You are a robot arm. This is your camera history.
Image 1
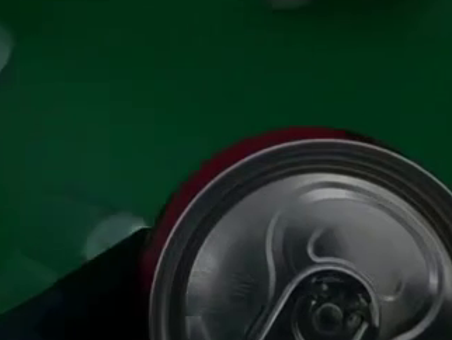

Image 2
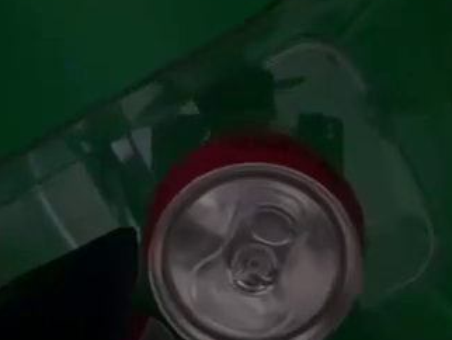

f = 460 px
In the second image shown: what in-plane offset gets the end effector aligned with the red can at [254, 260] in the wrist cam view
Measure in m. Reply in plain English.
0.008 meters to the left and 0.017 meters down in the tool frame.

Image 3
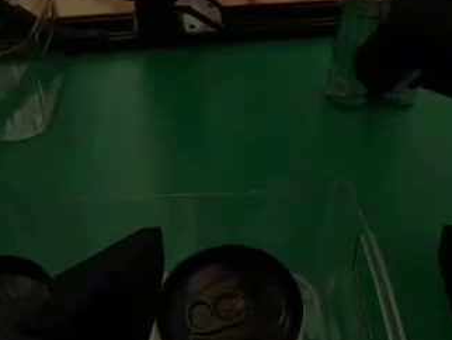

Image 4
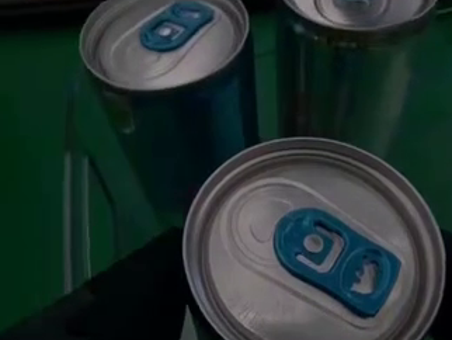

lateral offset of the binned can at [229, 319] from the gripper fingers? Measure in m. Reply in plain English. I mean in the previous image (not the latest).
Should be 0.017 meters to the left.

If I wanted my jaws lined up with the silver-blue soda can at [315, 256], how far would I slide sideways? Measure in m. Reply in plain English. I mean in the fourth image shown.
Roughly 0.002 meters to the right for the silver-blue soda can at [315, 256].

